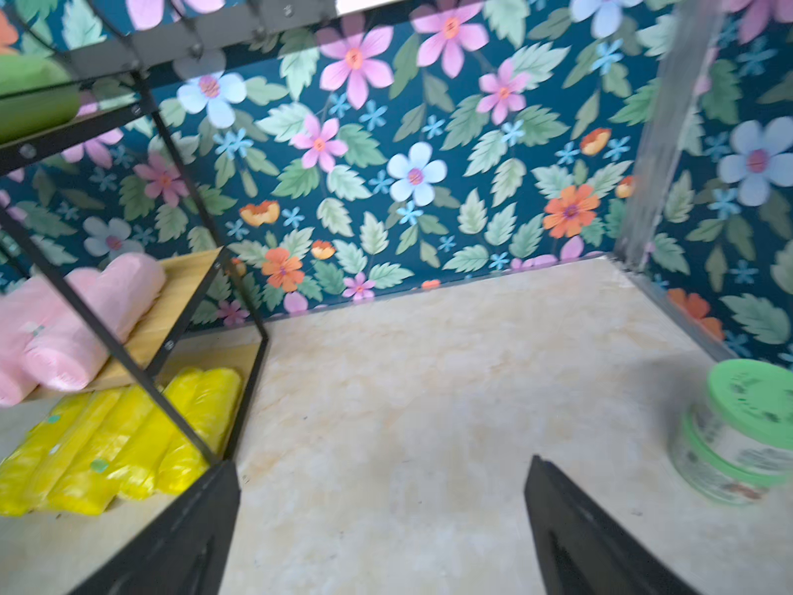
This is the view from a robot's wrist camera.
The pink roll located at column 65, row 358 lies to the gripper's left.
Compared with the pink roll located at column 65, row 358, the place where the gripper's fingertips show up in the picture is lower.
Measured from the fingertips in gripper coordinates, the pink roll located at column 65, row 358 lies 25.1 cm left, 7.8 cm down and 15.2 cm forward.
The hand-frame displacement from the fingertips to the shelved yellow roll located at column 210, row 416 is 19.7 cm left, 21.5 cm down and 22.8 cm forward.
